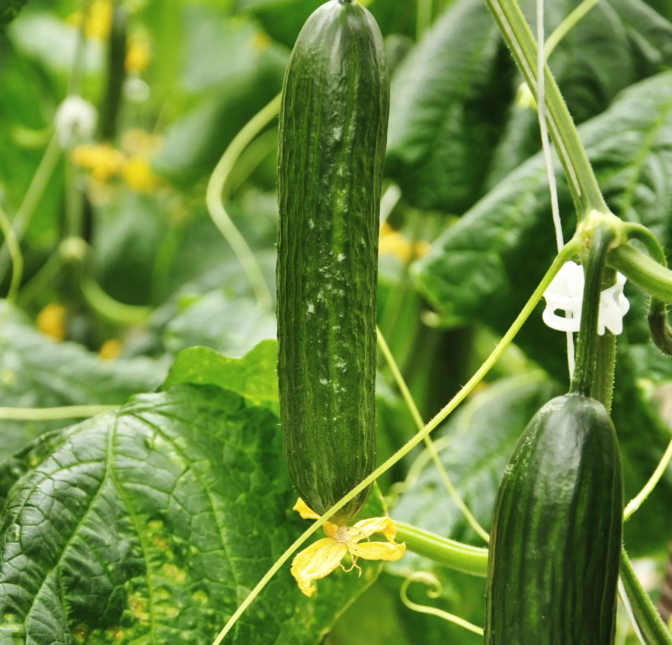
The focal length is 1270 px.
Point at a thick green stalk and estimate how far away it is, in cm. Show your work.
Pixel: (591, 312)
Edges: (580, 394), (601, 224)
Apparent span = √((601 − 580)² + (394 − 224)²) = 171 px
True span ≈ 4.3 cm
Distance from the camera = focal length × true span ÷ apparent span = 1270 × 4.3 ÷ 171 = 31.9 cm
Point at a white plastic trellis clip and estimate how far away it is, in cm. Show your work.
Pixel: (574, 301)
Edges: (543, 294), (627, 310)
Apparent span = √((627 − 543)² + (310 − 294)²) = 86 px
True span ≈ 2.4 cm
Distance from the camera = focal length × true span ÷ apparent span = 1270 × 2.4 ÷ 86 = 35.4 cm
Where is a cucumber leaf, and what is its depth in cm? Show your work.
Pixel: (470, 460)
Edges: (392, 569), (535, 371)
Apparent span = √((535 − 392)² + (569 − 371)²) = 244 px
True span ≈ 10.8 cm
Distance from the camera = focal length × true span ÷ apparent span = 1270 × 10.8 ÷ 244 = 56.2 cm
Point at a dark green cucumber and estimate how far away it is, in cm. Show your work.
Pixel: (562, 508)
Edges: (541, 642), (602, 225)
Apparent span = √((602 − 541)² + (642 − 225)²) = 421 px
True span ≈ 10.5 cm
Distance from the camera = focal length × true span ÷ apparent span = 1270 × 10.5 ÷ 421 = 31.7 cm
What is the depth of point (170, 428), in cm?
41.4
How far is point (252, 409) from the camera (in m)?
0.426
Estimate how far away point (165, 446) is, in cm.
41.0
